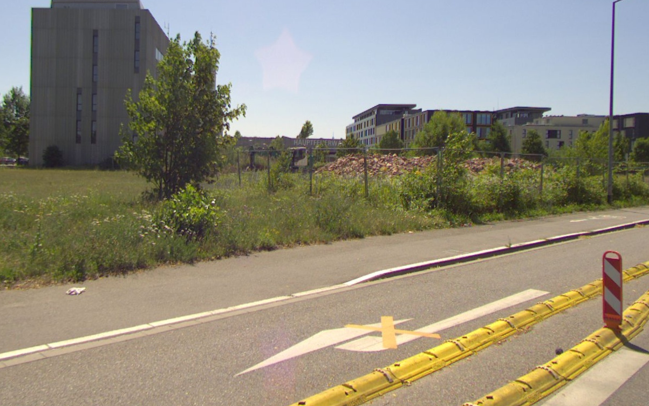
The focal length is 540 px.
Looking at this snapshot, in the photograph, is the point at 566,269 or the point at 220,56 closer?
the point at 566,269

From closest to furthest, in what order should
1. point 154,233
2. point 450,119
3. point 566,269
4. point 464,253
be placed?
point 154,233 < point 566,269 < point 464,253 < point 450,119

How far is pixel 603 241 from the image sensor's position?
42.8ft

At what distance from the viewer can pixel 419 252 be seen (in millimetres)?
9669

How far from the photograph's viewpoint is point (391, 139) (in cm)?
8082

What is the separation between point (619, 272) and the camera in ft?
27.6

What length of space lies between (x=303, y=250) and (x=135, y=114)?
957 cm

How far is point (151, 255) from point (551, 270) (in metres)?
6.05

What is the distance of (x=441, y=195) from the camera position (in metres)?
15.1

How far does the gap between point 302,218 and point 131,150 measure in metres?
7.18

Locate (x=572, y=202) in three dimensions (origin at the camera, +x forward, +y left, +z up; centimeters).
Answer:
(2130, -891, 7)

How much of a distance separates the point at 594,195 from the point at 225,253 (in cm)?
1960

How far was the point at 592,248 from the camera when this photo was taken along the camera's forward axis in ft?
38.7

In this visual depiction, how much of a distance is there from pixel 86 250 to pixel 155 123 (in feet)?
32.6

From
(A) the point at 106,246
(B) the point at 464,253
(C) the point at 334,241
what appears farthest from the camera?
(C) the point at 334,241

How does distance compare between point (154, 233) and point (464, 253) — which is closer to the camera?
point (154, 233)

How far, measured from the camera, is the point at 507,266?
9.03m

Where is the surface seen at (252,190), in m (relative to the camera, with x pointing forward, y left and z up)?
(22.91, 3.12, 0.49)

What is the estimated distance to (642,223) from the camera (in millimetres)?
17943

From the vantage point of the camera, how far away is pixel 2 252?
7.02 meters

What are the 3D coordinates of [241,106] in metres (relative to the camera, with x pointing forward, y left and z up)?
(16.27, 2.59, 2.86)

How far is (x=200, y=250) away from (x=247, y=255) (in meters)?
0.76

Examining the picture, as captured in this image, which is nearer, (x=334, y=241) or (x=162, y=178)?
(x=334, y=241)
